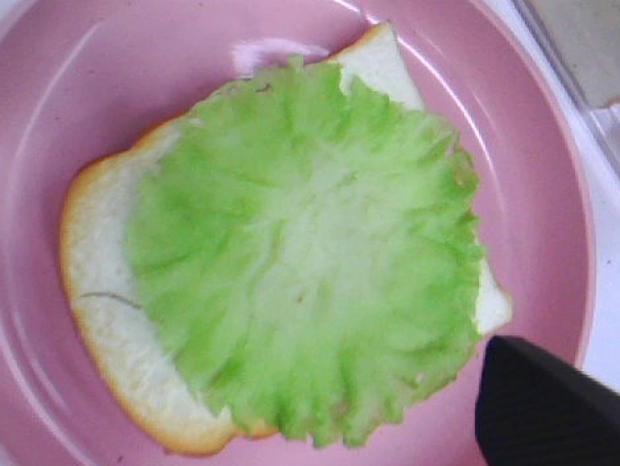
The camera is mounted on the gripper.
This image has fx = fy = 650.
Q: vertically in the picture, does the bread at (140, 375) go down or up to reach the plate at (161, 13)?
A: up
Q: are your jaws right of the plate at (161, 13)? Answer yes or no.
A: yes
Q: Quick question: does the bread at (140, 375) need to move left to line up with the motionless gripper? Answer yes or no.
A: no
